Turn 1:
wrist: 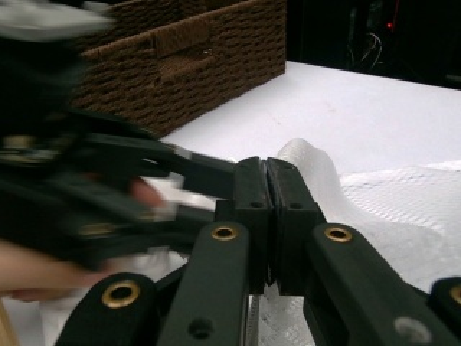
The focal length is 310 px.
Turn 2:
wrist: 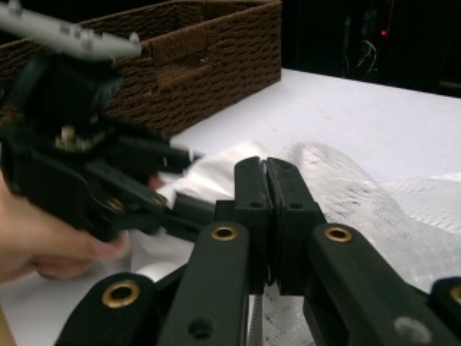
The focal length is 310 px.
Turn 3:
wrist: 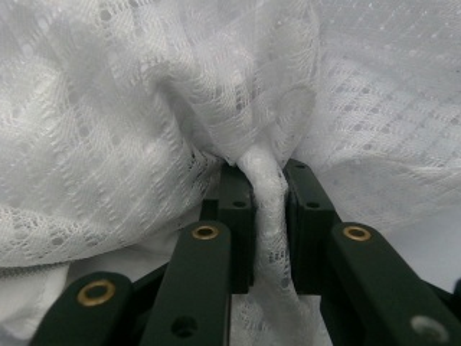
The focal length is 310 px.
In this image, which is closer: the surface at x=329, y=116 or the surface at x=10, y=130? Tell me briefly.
The surface at x=10, y=130, it seems.
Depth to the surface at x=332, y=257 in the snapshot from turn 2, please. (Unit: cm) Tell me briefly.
Looks like 6.3 centimetres.
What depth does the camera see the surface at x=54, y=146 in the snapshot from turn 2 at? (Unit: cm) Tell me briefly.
15.9 centimetres.
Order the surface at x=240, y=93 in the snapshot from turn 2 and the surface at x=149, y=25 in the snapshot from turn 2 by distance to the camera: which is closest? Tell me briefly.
The surface at x=240, y=93 in the snapshot from turn 2 is closest.
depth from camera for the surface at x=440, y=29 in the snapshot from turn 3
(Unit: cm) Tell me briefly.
Estimated at 11.6 centimetres.
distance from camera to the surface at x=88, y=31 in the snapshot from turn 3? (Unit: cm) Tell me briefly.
About 8.5 centimetres.
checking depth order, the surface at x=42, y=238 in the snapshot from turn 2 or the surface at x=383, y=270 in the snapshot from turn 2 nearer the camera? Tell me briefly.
The surface at x=383, y=270 in the snapshot from turn 2 is closer to the camera.
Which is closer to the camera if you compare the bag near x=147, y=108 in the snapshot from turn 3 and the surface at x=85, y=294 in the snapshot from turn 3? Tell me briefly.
Should be the surface at x=85, y=294 in the snapshot from turn 3.
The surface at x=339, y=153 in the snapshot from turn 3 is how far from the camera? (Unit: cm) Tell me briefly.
Its depth is about 12.1 centimetres.
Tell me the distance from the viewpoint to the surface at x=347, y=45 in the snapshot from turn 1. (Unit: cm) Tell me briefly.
Somewhere near 150.2 centimetres.
